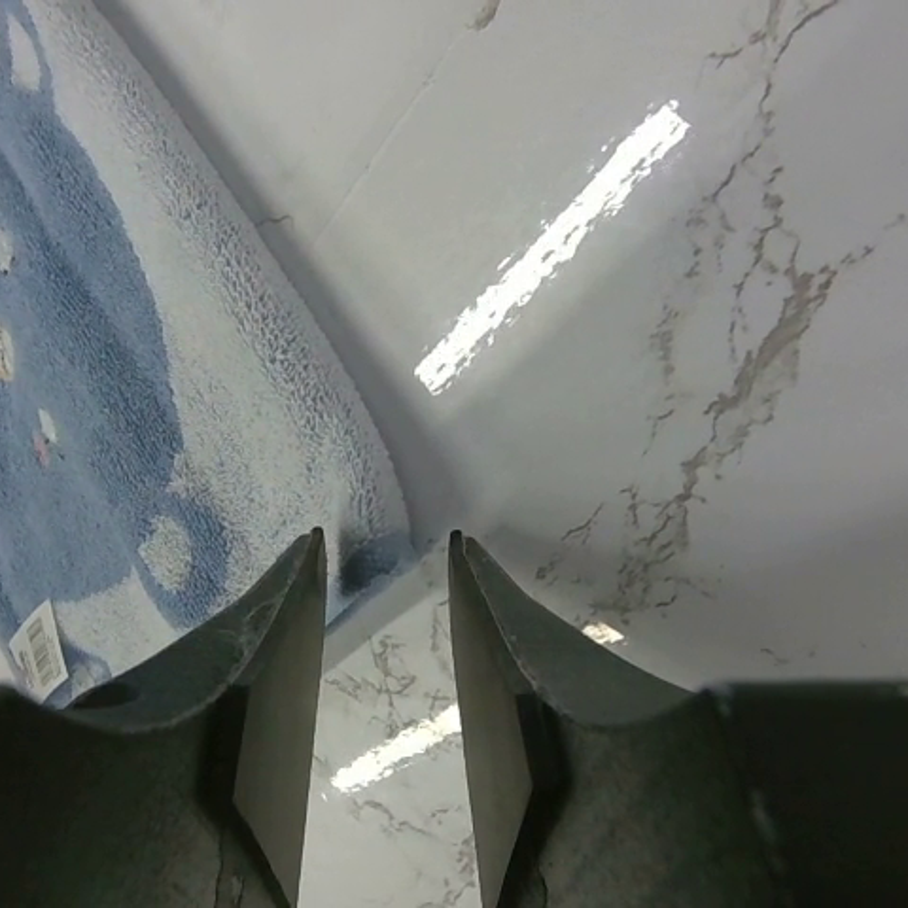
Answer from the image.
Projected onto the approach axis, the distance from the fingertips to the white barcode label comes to 2 inches.
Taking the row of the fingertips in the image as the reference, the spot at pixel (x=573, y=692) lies below it.
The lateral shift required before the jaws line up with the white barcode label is 5 inches to the left.
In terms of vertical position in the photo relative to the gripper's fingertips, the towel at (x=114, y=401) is further up.
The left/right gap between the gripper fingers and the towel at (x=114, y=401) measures 3 inches to the left.
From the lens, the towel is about 8 inches away.
